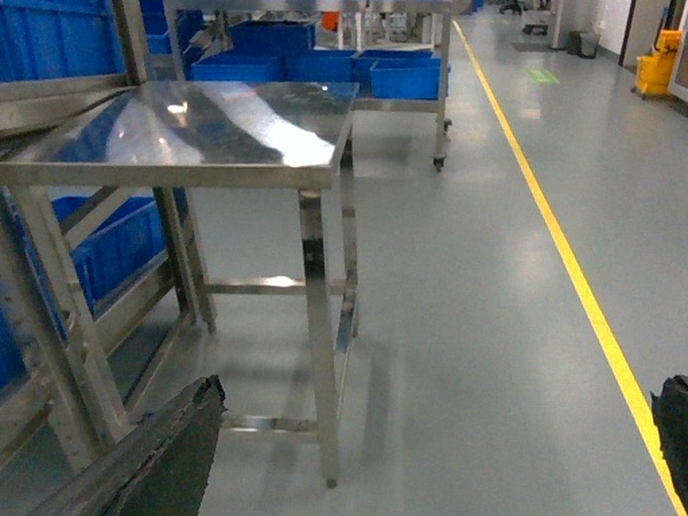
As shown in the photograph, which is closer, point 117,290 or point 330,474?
point 330,474

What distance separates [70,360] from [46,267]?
21.9 centimetres

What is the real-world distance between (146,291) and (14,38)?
0.704 metres

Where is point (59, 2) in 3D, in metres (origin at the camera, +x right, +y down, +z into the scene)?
(-0.612, -0.555, 1.236)

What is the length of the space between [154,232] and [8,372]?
710 mm

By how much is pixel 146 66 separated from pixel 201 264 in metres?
0.569

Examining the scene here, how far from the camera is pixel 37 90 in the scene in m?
1.097

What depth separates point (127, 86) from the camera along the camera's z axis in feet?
4.736

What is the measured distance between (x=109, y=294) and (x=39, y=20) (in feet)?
2.186

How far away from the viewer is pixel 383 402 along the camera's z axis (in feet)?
4.878

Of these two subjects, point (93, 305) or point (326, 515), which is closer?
point (326, 515)

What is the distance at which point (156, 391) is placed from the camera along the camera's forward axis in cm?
156.7

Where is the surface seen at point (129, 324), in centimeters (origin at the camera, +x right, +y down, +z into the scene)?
(-56.7, 17.8, 148.7)

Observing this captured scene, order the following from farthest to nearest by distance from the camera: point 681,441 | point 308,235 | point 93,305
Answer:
point 93,305 → point 308,235 → point 681,441

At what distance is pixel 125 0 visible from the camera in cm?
133.8

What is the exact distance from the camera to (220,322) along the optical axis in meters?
1.848

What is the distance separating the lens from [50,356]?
42.00 inches

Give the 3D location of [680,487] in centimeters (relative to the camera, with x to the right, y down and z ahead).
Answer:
(5.8, 4.0, 8.8)

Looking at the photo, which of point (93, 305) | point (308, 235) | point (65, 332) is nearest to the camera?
point (308, 235)

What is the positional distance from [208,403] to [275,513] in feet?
4.074

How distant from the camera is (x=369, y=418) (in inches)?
56.58

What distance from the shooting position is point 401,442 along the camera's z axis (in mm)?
1360

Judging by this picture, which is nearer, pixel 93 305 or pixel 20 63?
pixel 20 63
